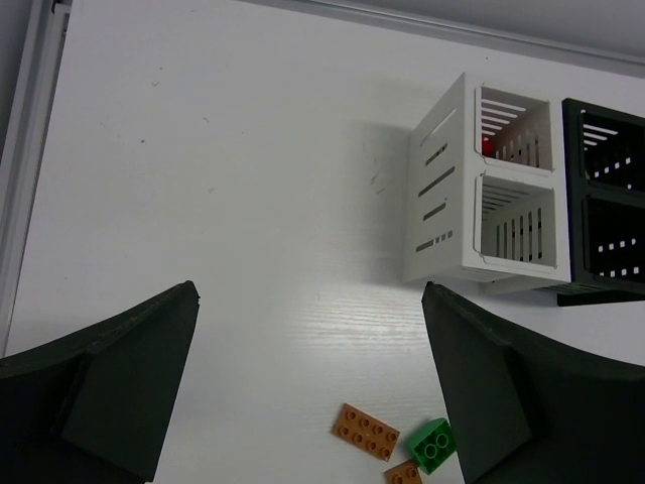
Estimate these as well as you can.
How far must the arm move sideways so the gripper is aligned with the white containers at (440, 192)?
Answer: Right by 12.0 cm.
6 cm forward along the gripper axis — would that still leave it short of the orange-brown lego? Write 1 for yes and 0 for no.
Answer: 0
Is the black container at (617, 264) leftwards compared to the claw? Write 1 for yes and 0 for no.
Answer: 0
Operator question: is the orange-brown lego on the right of the gripper? Write 1 for yes and 0 for no.
Answer: 1
How far forward until the jaws are level with the black container?
Answer: 16.2 cm.
